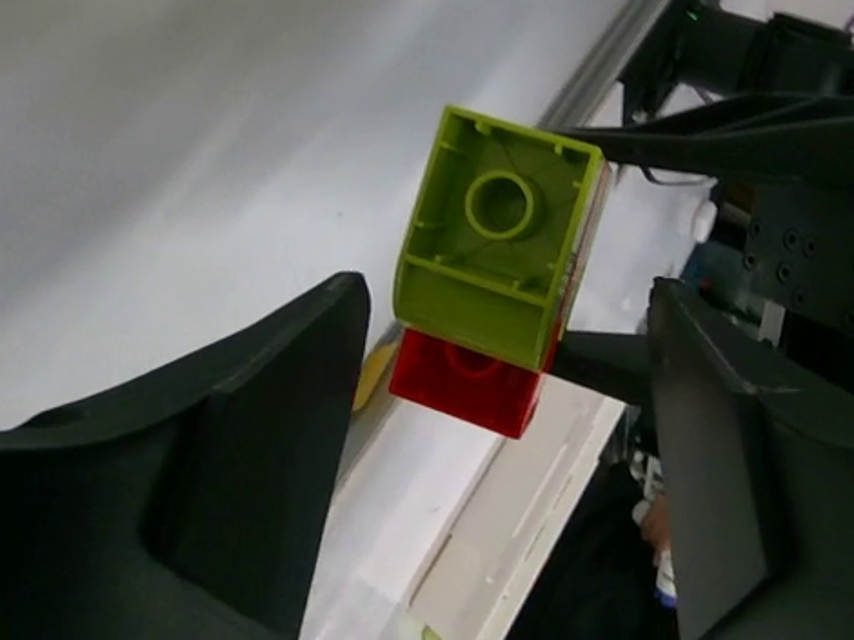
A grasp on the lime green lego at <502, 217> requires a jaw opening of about 3.3 centimetres.
